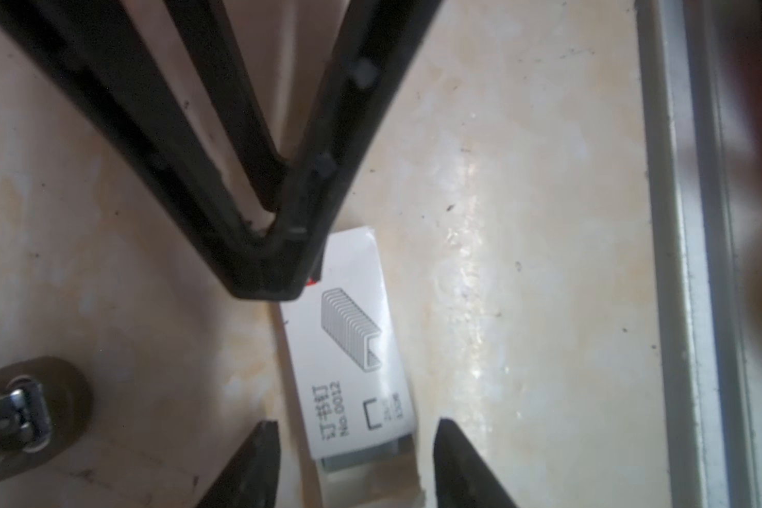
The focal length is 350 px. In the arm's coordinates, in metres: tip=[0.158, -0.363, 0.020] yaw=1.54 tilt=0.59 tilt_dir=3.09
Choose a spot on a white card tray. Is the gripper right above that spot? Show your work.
White card tray: at (375, 500)
Going straight down, the gripper lands at: (353, 444)
Error right in the image ~ 0.005 m
Error up in the image ~ -0.013 m
Image right, in the arm's axes = (cos(yaw), sin(yaw)) = (cos(1.54), sin(1.54)) = (0.031, 1.000)
Image up, in the arm's axes = (-sin(yaw), cos(yaw)) = (-1.000, 0.031)
Move = error right * image right + error up * image up = 0.005 * (0.031, 1.000) + (-0.013) * (-1.000, 0.031) = (0.013, 0.005) m
Target = tip + move = (0.158, -0.363) + (0.013, 0.005) = (0.171, -0.358) m
Distance to move = sqrt(0.013**2 + 0.005**2) = 0.014 m
Lined up (within 0.02 m)? 0.014 < 0.02, so yes
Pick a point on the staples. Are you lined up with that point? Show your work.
Staples: at (362, 459)
Going straight down, the gripper lands at: (353, 444)
Error right in the image ~ 0.002 m
Error up in the image ~ -0.004 m
Image right, in the arm's axes = (cos(yaw), sin(yaw)) = (cos(1.54), sin(1.54)) = (0.031, 1.000)
Image up, in the arm's axes = (-sin(yaw), cos(yaw)) = (-1.000, 0.031)
Move = error right * image right + error up * image up = 0.002 * (0.031, 1.000) + (-0.004) * (-1.000, 0.031) = (0.004, 0.002) m
Target = tip + move = (0.158, -0.363) + (0.004, 0.002) = (0.162, -0.361) m
Distance to move = sqrt(0.004**2 + 0.002**2) = 0.004 m
Lined up (within 0.02 m)? 0.004 < 0.02, so yes
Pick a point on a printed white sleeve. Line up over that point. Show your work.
Printed white sleeve: at (349, 345)
Going straight down, the gripper lands at: (353, 444)
Error right in the image ~ -0.002 m
Error up in the image ~ 0.025 m
Image right, in the arm's axes = (cos(yaw), sin(yaw)) = (cos(1.54), sin(1.54)) = (0.031, 1.000)
Image up, in the arm's axes = (-sin(yaw), cos(yaw)) = (-1.000, 0.031)
Move = error right * image right + error up * image up = -0.002 * (0.031, 1.000) + 0.025 * (-1.000, 0.031) = (-0.025, -0.001) m
Target = tip + move = (0.158, -0.363) + (-0.025, -0.001) = (0.133, -0.364) m
Distance to move = sqrt((-0.025)**2 + (-0.001)**2) = 0.025 m
Lined up already (within 0.02 m)? 0.025 >= 0.02, so no
